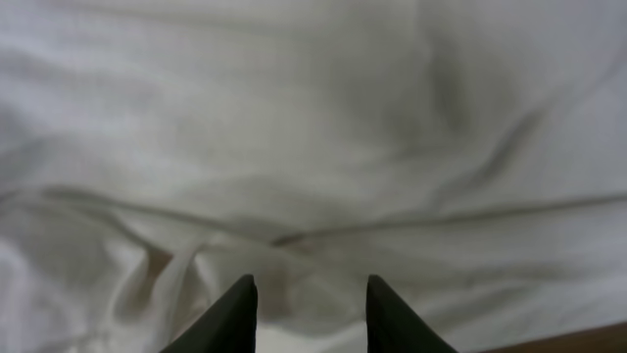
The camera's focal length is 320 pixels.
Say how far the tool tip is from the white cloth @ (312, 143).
2.3 inches
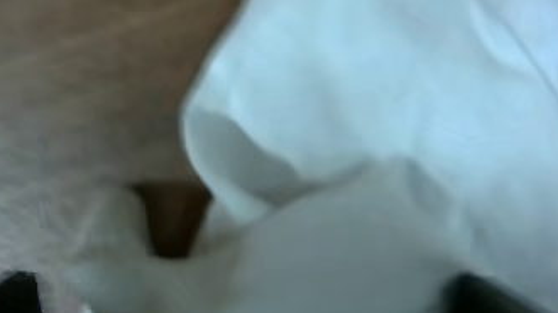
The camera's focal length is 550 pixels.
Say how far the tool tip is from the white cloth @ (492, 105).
2.2 inches
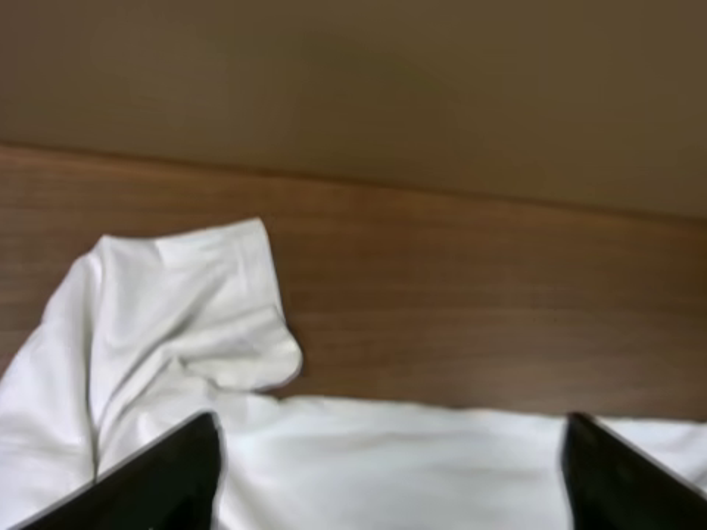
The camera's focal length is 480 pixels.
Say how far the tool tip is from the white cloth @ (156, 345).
7.7 inches
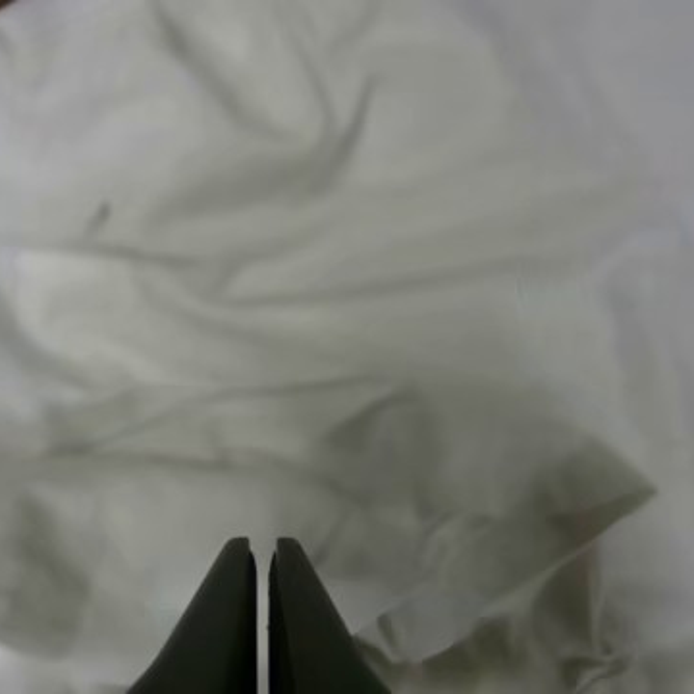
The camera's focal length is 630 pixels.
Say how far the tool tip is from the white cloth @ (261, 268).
3.3 inches
